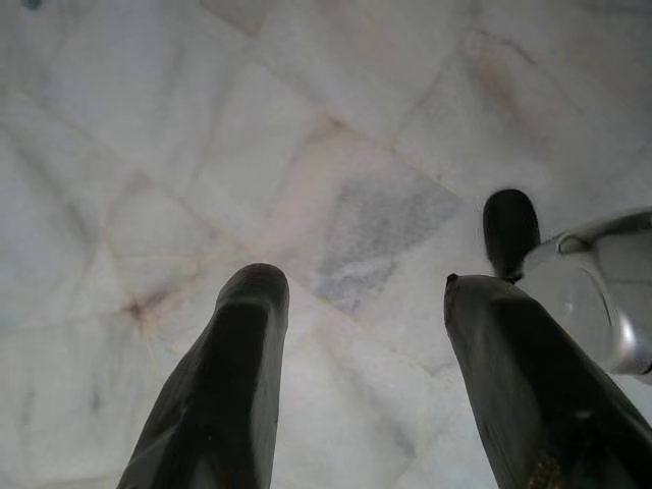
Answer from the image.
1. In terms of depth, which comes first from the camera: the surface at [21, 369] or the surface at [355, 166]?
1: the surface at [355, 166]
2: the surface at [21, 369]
1
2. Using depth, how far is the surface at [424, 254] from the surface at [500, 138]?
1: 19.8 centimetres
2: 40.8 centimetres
1
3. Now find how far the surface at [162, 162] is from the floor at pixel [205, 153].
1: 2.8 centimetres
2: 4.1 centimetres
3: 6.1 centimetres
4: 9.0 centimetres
4
